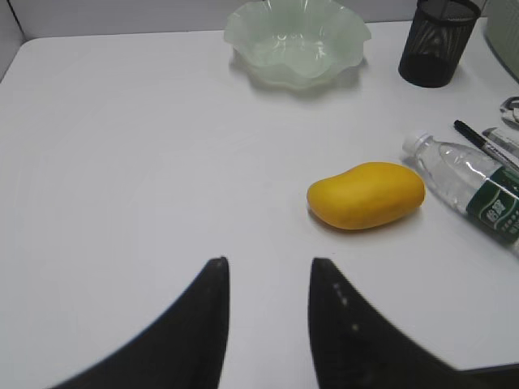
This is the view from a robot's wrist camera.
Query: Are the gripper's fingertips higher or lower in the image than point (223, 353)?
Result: higher
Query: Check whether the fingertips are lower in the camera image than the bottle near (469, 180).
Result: yes
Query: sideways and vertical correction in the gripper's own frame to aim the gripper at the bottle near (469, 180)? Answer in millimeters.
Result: 210mm right, 75mm down
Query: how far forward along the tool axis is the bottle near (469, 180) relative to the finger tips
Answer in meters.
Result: 0.285m
